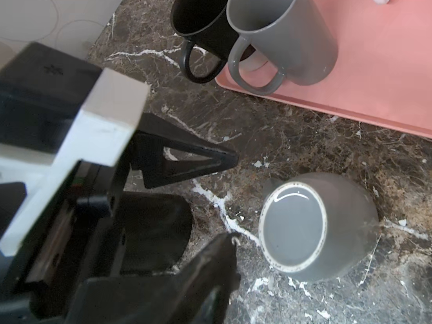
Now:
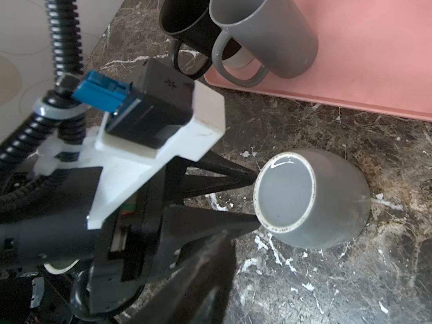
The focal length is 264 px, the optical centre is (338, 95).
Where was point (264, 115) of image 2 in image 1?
[277, 123]
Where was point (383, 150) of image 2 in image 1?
[408, 172]
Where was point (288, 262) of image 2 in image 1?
[302, 285]
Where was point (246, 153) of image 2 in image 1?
[258, 164]
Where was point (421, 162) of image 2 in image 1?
out of view
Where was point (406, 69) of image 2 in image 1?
out of view
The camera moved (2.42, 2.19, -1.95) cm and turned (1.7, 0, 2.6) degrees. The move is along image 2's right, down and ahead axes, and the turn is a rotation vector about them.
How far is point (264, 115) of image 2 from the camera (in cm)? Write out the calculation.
Same point in image 1: (277, 123)
Lens distortion: small
Without the rotation = (277, 123) rotated by (-1.7, 0, -2.6) degrees = (278, 134)
Disparity in y = 134 - 115 = 19 px
Pixels from centre = 134 - 95 = 39 px
Depth = (focal length * move down - pixels from centre * move ahead) / disparity = (264 * 2.19 - 39 * (-1.95)) / 19 = (578.16 - (-76.05)) / 19 = 654.21 / 19 = 34.4 cm
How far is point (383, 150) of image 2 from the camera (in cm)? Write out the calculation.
Same point in image 1: (408, 172)
Lens distortion: small, but non-square pixels can throw off triangulation
Depth by eye ~ 27.9 cm
